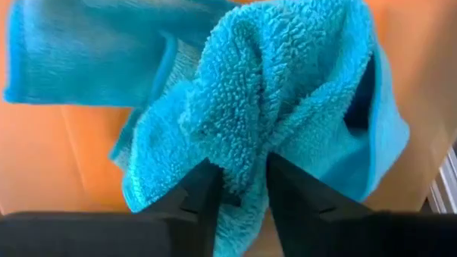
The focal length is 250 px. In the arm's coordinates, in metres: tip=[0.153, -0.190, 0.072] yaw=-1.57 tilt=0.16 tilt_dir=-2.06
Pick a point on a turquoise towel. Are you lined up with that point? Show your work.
Turquoise towel: pixel (241, 162)
Spot straight below the gripper: (246, 165)
Error right in the picture ≈ -0.005 m
Error up in the picture ≈ 0.010 m
Picture right, in the arm's axes = (cos(yaw), sin(yaw)) = (cos(-1.57), sin(-1.57)) = (0.001, -1.000)
Picture up, in the arm's axes = (-sin(yaw), cos(yaw)) = (1.000, 0.001)
Move = error right × picture right + error up × picture up = -0.005 × (0.001, -1.000) + 0.010 × (1.000, 0.001) = (0.010, 0.005) m
Target = tip + move = (0.153, -0.190) + (0.010, 0.005) = (0.163, -0.185) m
Length of the move = √(0.010² + 0.005²) = 0.011 m
Lined up (within 0.02 m)? 0.011 < 0.02, so yes
